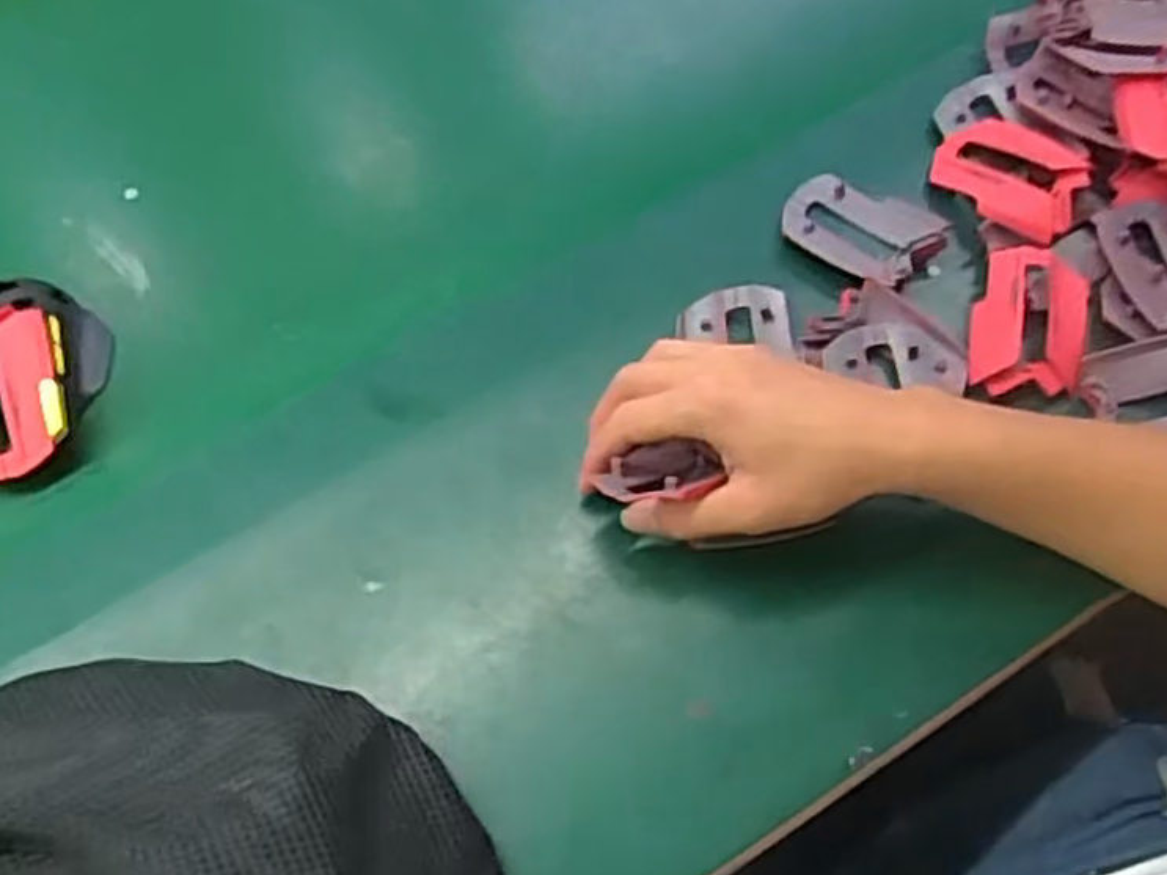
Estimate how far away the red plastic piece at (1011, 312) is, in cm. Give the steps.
Endpoints: (1045, 248), (1045, 397)
Physical size ≈ 7.4 cm
Apparent size = 397 − 248 = 149 px
Focal length ≈ 1090 px
Distance = focal length × physical size ÷ apparent size = 1090 × 7.4 ÷ 149 = 54.1 cm
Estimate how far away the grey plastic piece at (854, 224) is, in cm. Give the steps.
Endpoints: (783, 205), (937, 257)
Physical size ≈ 8.5 cm
Apparent size = √((937 − 783)² + (257 − 205)²) = 163 px
Distance = focal length × physical size ÷ apparent size = 1090 × 8.5 ÷ 163 = 56.8 cm
